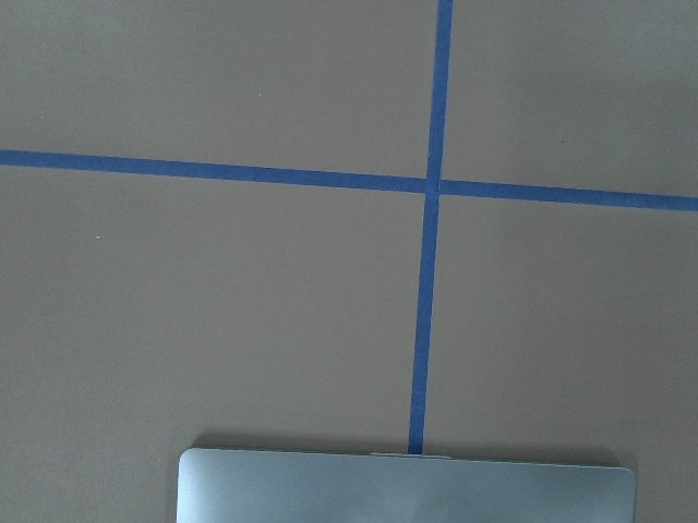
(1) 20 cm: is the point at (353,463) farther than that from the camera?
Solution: yes
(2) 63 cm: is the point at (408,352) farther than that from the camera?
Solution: no
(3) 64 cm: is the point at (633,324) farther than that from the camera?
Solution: no
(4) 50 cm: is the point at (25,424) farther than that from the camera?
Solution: no
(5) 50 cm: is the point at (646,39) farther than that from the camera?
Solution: no
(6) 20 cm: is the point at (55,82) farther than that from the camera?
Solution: yes
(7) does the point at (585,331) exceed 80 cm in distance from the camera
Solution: no
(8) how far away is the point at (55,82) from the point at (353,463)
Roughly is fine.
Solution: 32 cm
